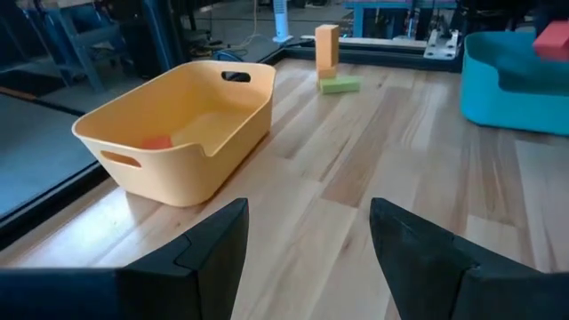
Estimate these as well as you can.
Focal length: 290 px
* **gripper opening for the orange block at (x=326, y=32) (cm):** 4
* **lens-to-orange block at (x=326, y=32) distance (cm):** 45
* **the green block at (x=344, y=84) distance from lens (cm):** 47
